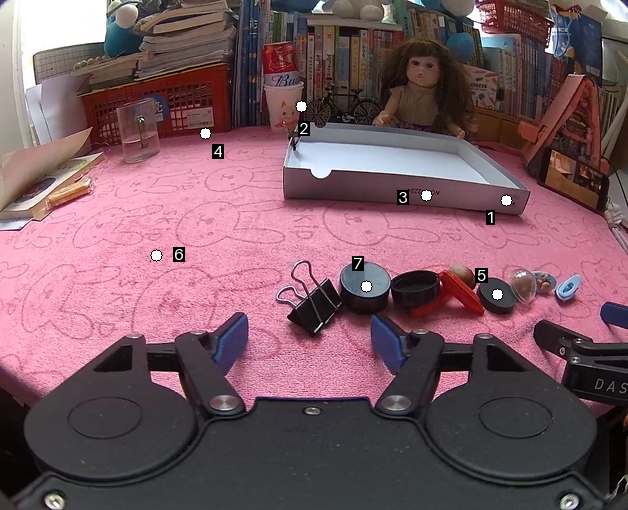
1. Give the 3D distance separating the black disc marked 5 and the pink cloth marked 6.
roughly 0.272 m
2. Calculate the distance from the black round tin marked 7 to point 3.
roughly 0.166 m
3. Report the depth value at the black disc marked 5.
roughly 0.184 m
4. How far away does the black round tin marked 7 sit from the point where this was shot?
roughly 0.177 m
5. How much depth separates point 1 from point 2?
roughly 0.292 m
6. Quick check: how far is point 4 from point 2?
roughly 0.211 m
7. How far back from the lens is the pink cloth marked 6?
roughly 0.221 m
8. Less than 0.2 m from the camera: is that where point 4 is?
no
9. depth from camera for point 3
roughly 0.293 m
